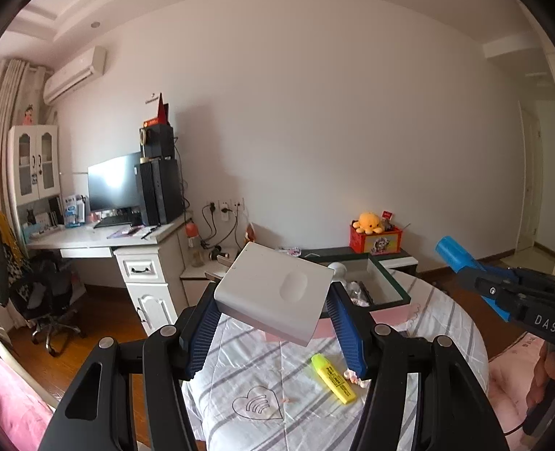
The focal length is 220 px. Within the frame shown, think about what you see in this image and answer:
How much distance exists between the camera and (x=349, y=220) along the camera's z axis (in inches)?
58.67

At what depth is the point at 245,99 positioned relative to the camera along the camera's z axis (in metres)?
1.27

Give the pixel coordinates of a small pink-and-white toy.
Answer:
(353, 375)

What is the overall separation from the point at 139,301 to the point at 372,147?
174.4 centimetres

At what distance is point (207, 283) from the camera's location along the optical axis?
1.17 metres

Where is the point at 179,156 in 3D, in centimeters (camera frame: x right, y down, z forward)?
(-65.1, -45.8, 133.6)

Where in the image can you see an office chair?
(42, 299)

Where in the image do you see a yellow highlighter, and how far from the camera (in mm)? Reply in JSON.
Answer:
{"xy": [333, 378], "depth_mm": 255}

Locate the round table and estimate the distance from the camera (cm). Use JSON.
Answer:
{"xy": [249, 357], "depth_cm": 31.7}

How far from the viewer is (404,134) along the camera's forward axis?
1.35 m

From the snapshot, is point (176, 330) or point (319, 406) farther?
point (319, 406)

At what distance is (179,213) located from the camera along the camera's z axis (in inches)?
51.08

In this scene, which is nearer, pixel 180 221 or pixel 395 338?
pixel 395 338

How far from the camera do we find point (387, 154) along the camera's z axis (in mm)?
1385

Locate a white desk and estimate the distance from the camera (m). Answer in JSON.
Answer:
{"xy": [133, 244], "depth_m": 0.922}

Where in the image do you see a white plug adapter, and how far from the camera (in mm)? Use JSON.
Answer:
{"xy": [275, 297], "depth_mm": 94}

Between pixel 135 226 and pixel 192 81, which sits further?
pixel 192 81

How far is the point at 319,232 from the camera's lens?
1503mm

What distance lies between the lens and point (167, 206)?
1.14m

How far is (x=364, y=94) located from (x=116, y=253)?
180.8 centimetres

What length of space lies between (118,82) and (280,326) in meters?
2.02

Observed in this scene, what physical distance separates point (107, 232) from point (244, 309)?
4.660 ft

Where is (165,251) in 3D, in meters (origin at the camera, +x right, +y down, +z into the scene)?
(-0.558, 0.131, 1.014)
